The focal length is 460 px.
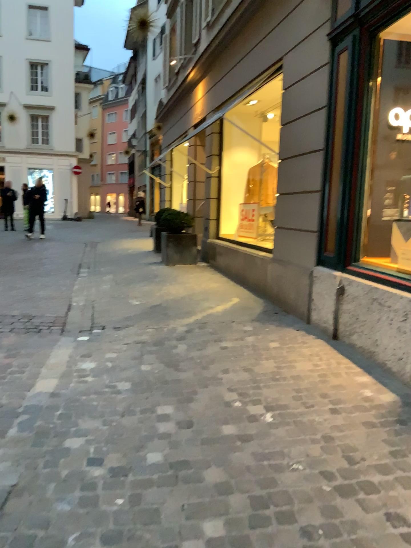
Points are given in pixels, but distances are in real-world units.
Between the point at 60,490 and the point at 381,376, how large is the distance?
7.54ft

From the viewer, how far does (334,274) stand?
4191 mm

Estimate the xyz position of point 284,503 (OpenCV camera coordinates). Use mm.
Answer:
(337, 991, 1921)

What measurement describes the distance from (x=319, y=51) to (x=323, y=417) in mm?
3724

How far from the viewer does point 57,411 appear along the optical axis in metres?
2.69

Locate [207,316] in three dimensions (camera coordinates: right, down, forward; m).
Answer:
(0.03, 0.52, 4.84)

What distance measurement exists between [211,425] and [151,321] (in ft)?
7.16

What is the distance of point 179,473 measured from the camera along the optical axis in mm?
2117

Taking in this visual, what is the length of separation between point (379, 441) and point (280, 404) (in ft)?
2.06

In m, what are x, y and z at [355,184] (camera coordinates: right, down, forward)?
(1.36, -0.76, 4.12)

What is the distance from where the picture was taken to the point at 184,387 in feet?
10.1

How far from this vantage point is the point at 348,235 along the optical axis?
4188 mm

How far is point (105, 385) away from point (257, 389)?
3.37 feet

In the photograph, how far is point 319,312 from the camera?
14.7ft

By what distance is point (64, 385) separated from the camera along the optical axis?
10.0 feet

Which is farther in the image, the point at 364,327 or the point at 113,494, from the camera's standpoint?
the point at 364,327

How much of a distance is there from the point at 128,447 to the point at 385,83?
139 inches

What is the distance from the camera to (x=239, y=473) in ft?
6.97

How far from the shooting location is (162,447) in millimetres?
2338

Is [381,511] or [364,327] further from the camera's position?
[364,327]
